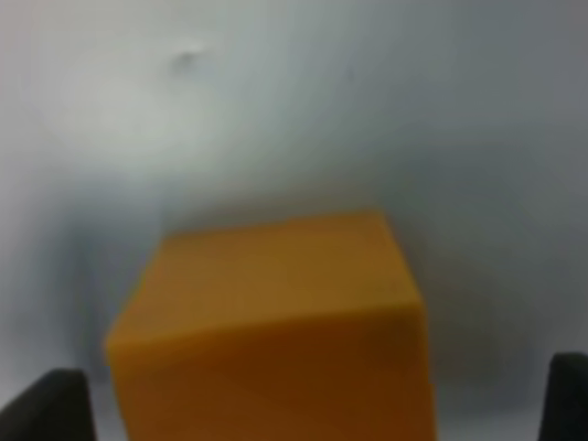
Question: How far is the spot at column 541, row 43 beyond the spot at column 220, row 376 as seen from the camera in mm?
Answer: The depth of the spot at column 541, row 43 exceeds that of the spot at column 220, row 376 by 21 mm.

Question: How far is the spot at column 541, row 55 beyond the loose orange cube located at column 277, row 346 as seen from the camera in mm?
Answer: The depth of the spot at column 541, row 55 exceeds that of the loose orange cube located at column 277, row 346 by 22 mm.

Question: How far is the spot at column 530, row 236 beyond the spot at column 39, row 415 as seen from the camera in mm?
Answer: The depth of the spot at column 530, row 236 exceeds that of the spot at column 39, row 415 by 22 mm.

Question: In this picture, how far from the camera is the spot at column 426, row 40 in mm?
Answer: Seen from the camera, the spot at column 426, row 40 lies at a depth of 109 mm.

Question: Report the depth value at the spot at column 410, row 398. I need it in mm.
Answer: The spot at column 410, row 398 has a depth from the camera of 91 mm.

Question: Please estimate how far the loose orange cube located at column 277, row 346 lies from the spot at column 541, row 55. I need it in mm.
Answer: Going straight from the loose orange cube located at column 277, row 346 to the spot at column 541, row 55 covers 64 mm.

